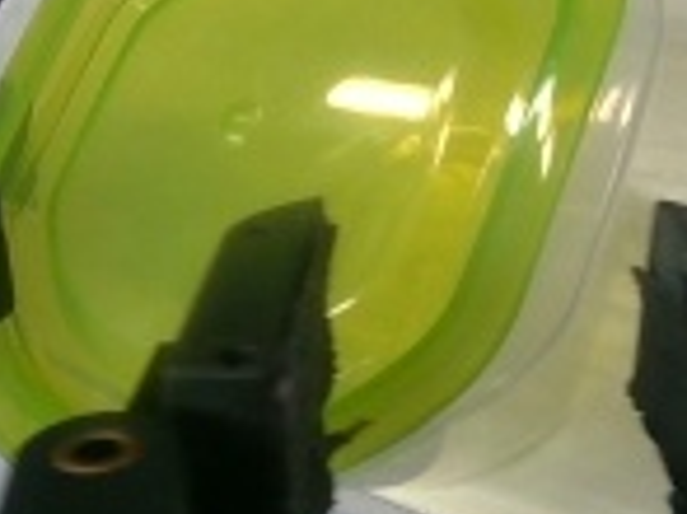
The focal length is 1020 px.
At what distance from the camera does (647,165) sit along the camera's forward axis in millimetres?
388

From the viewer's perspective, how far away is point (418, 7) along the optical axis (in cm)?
17.7

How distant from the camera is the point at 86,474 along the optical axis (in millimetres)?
70

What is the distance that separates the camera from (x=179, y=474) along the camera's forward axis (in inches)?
2.77

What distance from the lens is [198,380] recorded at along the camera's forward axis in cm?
7.5

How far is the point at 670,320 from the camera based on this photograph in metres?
0.106

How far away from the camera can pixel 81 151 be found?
191mm

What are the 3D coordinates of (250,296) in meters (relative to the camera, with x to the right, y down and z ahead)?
(-0.008, 0.003, 0.087)

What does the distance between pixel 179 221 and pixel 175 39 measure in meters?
0.036

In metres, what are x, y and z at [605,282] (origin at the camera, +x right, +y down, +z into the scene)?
(0.097, 0.009, 0.372)

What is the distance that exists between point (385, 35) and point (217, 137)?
36mm

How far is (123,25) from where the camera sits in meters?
0.194

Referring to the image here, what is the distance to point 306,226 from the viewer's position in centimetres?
10.6

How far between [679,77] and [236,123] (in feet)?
0.879

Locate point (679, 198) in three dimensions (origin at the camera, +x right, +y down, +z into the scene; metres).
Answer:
(0.126, -0.022, 0.375)
